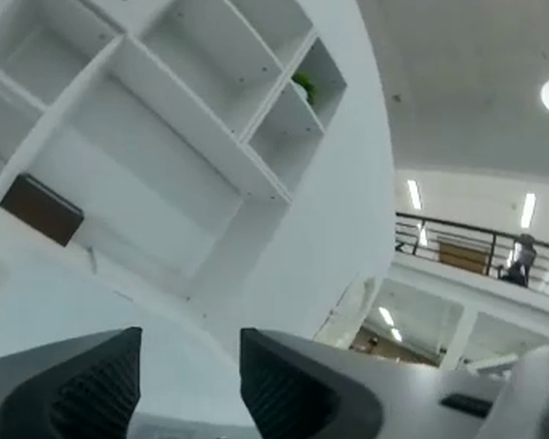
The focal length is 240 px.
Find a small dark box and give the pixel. column 42, row 212
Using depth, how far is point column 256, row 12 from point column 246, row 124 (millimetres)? 578mm
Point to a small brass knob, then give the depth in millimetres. not in this picture
